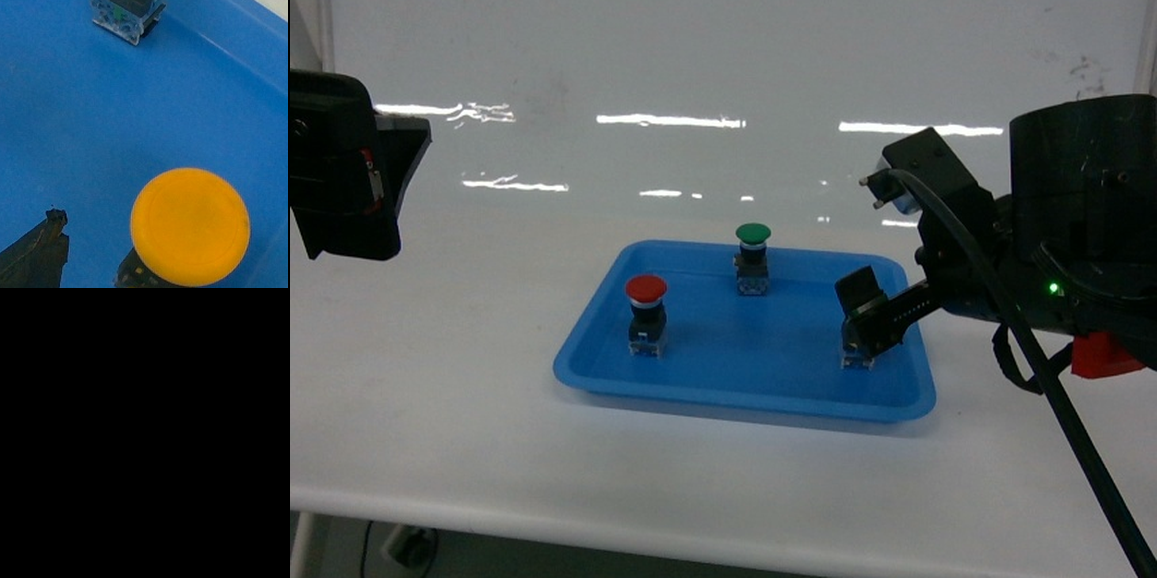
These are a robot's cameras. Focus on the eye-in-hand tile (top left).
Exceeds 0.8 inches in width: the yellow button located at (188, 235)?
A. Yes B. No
A. Yes
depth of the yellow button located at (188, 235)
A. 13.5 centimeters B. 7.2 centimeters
A. 13.5 centimeters
